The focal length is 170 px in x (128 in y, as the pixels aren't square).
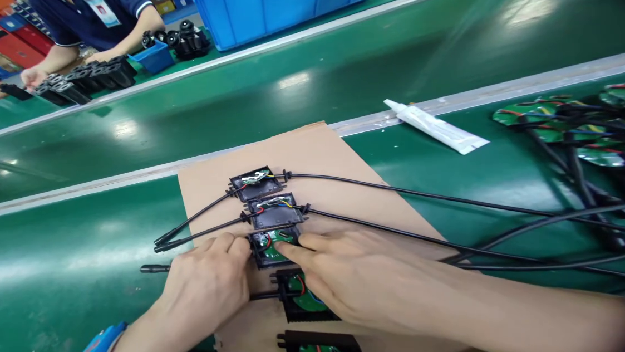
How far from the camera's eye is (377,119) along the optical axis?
13.80 inches

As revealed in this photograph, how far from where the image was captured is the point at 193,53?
433 mm

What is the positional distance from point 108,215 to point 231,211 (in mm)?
240

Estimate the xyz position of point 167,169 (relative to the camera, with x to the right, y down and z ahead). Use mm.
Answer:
(-267, -15, 258)

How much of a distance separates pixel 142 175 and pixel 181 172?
0.10 m

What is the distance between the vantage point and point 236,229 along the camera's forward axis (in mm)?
236

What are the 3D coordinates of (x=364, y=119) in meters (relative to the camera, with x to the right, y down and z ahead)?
(0.081, -0.130, 0.354)

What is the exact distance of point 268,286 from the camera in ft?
0.70

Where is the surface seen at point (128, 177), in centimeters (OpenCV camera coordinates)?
(-36.0, 0.8, 24.2)

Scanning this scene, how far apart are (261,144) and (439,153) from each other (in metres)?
0.25

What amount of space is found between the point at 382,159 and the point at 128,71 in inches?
31.71

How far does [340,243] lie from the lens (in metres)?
0.18

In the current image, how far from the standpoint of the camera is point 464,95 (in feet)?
1.26

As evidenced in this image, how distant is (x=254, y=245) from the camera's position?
0.21 m

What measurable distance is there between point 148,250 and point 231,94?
50.6 centimetres

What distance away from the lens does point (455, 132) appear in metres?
0.34

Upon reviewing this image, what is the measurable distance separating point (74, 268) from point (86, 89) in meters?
0.72

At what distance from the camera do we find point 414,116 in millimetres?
331
